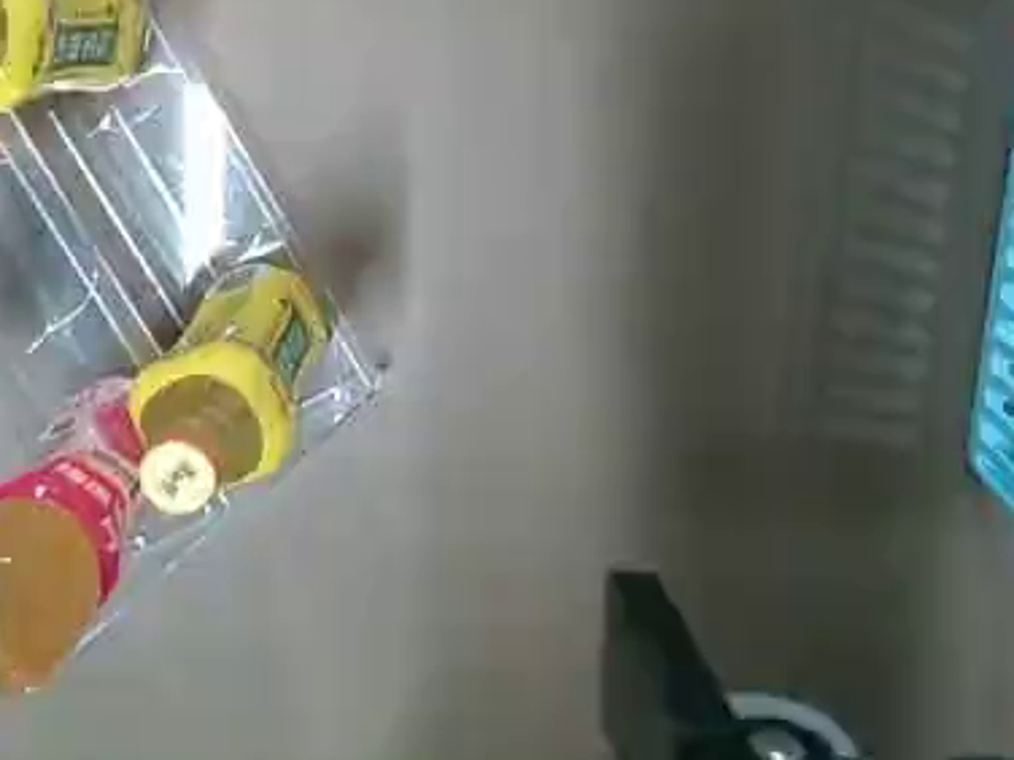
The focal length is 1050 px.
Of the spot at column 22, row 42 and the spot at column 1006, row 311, the spot at column 1006, row 311 is lower.
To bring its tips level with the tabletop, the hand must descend 42.5 cm.
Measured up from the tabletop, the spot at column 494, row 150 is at 0.0 cm.
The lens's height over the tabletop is 56.5 cm.
